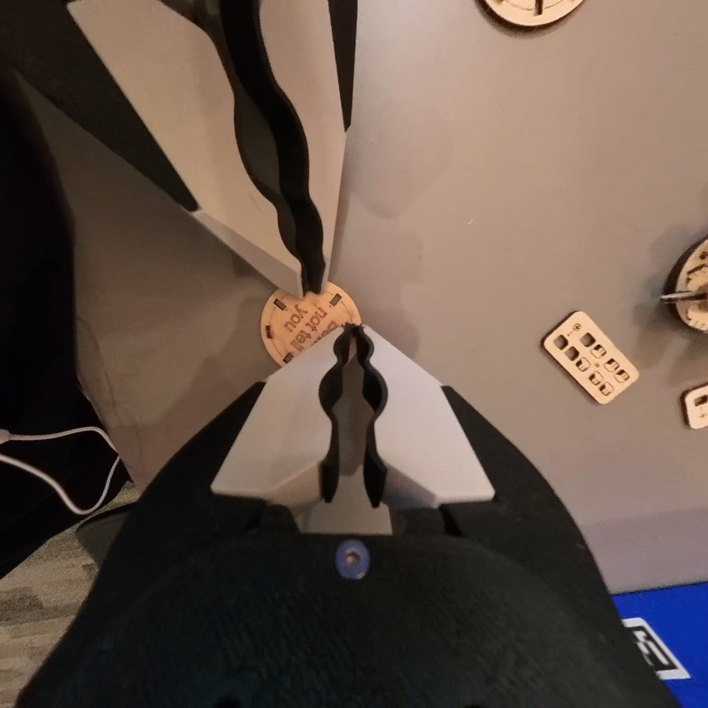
Query: Of point x=334, y=117 and point x=147, y=396, which lies nearer to the camera?
Result: Point x=334, y=117.
Query: What's the range from the camera to point x=555, y=379? Roughly is fine. Spell it out.
Result: Seventeen centimetres.
Query: what is distance between point x=334, y=117 and point x=668, y=402
Roughly is fine. Spell it out.
Result: Twenty-two centimetres.
Query: camera to point x=291, y=201 distance pls
Roughly is fine. Spell it out.
Result: Eleven centimetres.
Query: Quick one: depth of point x=265, y=506? Roughly is fine. Spell it out.
Result: Six centimetres.
